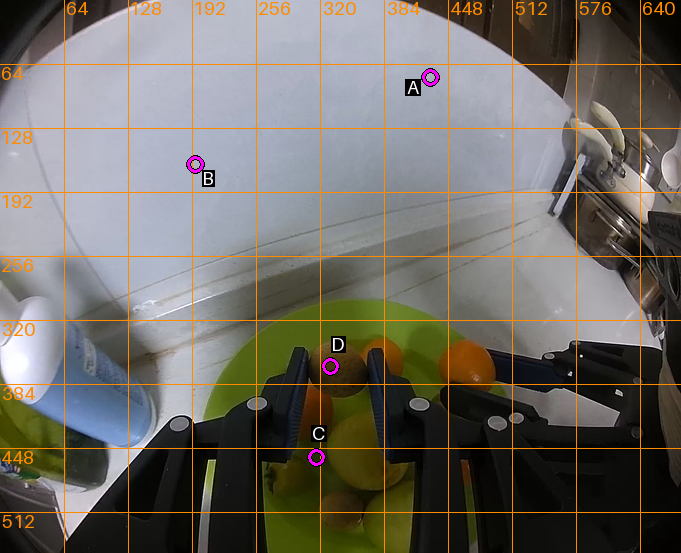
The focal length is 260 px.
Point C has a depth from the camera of 15 centimeters.
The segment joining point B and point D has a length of 13 centimeters.
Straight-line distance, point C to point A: 28 centimeters.
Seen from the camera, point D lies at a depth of 11 centimeters.
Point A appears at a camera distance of 14 centimeters.
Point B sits 12 centimeters from the camera.
